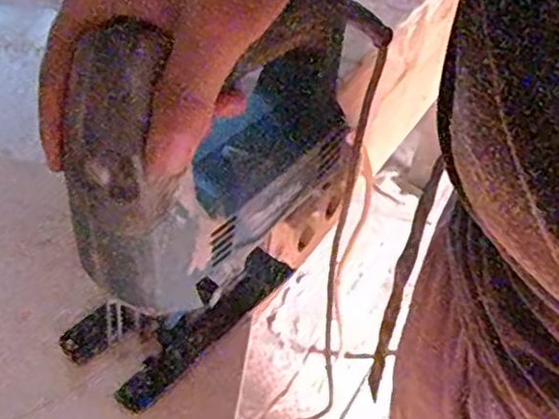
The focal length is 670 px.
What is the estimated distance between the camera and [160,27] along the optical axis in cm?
26.4

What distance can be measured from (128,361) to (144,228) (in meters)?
0.117

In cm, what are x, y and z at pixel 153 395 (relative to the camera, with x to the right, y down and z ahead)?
(-6.9, 10.1, 36.8)

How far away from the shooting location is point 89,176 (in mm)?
286

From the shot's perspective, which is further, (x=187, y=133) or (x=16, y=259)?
(x=16, y=259)

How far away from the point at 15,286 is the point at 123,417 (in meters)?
0.116

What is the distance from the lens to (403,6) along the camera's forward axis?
742 mm

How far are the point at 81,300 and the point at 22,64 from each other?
275mm

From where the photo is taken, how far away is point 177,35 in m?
0.264

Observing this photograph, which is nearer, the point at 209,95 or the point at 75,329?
the point at 209,95

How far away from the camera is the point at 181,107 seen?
267 mm

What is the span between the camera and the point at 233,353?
1.268ft

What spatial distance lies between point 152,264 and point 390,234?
4.553ft

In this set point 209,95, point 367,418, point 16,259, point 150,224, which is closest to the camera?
point 209,95

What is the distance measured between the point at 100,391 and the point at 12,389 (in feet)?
0.159

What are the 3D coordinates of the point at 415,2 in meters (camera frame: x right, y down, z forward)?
(0.156, -0.237, 0.766)

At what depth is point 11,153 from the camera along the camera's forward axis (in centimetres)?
49.7

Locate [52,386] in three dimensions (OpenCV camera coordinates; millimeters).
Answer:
(-125, 97, 368)

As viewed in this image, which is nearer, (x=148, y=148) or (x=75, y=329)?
(x=148, y=148)

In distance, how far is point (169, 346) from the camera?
0.387 meters

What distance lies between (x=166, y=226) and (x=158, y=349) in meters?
0.110

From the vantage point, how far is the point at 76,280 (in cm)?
41.6

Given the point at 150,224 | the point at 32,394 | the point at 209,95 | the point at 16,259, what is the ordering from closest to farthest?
1. the point at 209,95
2. the point at 150,224
3. the point at 32,394
4. the point at 16,259
